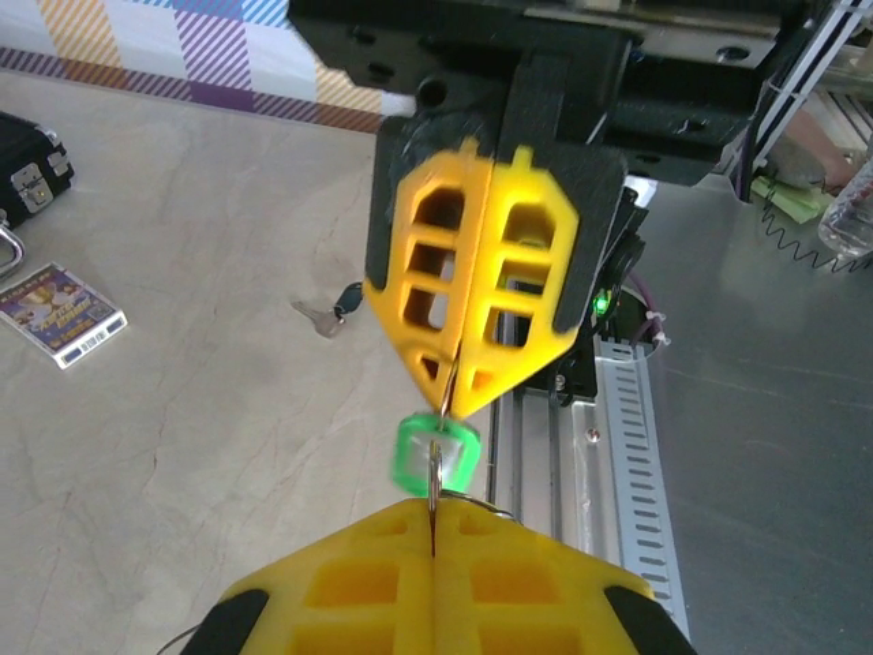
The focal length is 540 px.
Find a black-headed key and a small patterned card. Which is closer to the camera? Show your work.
Black-headed key: pixel (345, 302), depth ≈ 47.7 cm
Small patterned card: pixel (62, 314), depth ≈ 42.0 cm
Compare the depths: 42.0 < 47.7
Answer: small patterned card
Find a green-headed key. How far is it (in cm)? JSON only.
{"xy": [437, 456], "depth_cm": 10.5}
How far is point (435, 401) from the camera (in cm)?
12.9
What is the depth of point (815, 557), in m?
0.389
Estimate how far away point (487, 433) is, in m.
0.422
